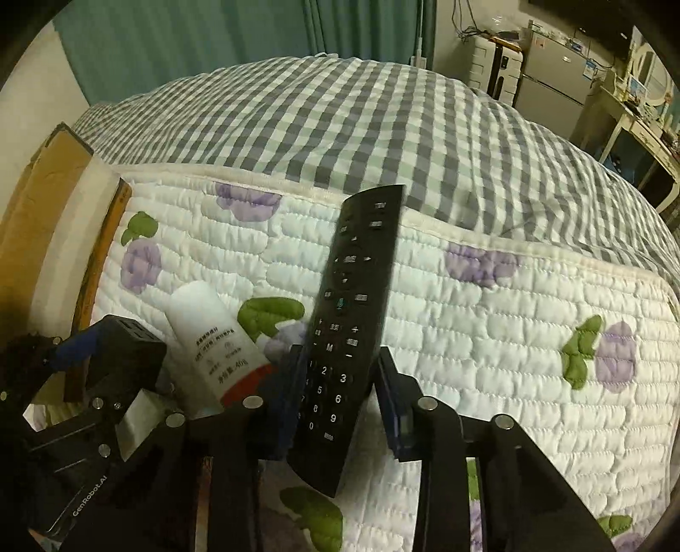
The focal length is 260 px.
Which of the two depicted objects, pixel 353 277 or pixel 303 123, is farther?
pixel 303 123

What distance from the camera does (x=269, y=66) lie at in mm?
232

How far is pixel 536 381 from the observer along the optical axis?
10.4 centimetres

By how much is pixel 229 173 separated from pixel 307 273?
0.271 feet

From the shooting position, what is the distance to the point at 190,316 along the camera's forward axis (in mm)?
124

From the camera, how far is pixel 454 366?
0.12 m

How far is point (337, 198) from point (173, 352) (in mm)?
147

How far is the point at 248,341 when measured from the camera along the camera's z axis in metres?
0.13

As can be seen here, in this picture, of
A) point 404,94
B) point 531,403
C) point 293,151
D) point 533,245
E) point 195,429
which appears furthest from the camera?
point 404,94

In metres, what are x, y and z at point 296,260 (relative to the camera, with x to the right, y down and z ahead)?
(-0.024, -0.014, 0.145)

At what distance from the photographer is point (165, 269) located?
155 millimetres

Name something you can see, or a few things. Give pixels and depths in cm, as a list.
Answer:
- black TV remote (347,336): 10.9 cm
- grey-and-white checked blanket (340,123): 16.5 cm

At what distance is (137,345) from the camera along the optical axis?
0.12 meters

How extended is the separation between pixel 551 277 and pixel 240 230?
0.610 feet

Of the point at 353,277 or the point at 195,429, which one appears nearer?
the point at 195,429

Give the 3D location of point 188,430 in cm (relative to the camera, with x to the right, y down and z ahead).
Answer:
(-4.6, 4.5, 6.2)

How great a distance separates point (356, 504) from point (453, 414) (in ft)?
0.28

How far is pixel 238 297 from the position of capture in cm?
15.0
